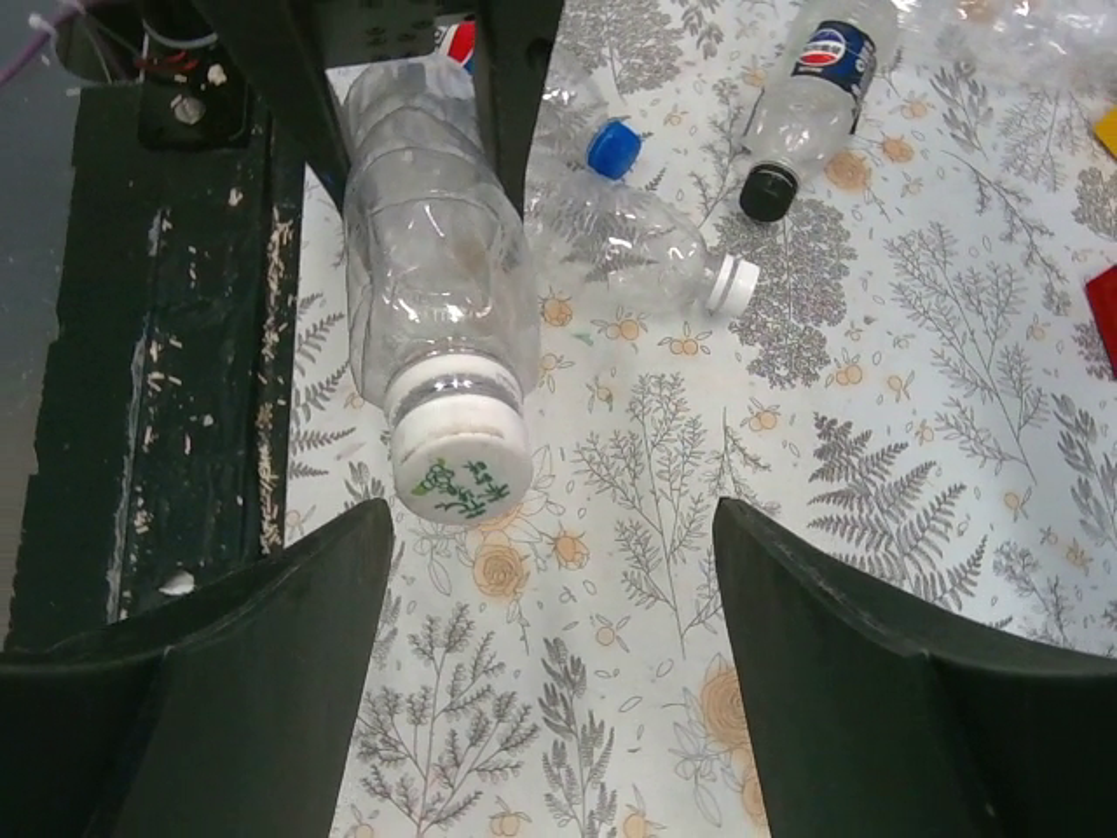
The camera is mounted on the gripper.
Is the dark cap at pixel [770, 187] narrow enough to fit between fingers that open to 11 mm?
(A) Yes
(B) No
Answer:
B
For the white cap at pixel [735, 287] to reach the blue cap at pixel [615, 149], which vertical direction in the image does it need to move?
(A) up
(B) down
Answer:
A
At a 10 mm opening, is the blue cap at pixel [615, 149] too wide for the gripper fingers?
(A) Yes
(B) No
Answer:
A
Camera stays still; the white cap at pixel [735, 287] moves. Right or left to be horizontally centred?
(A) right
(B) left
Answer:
B
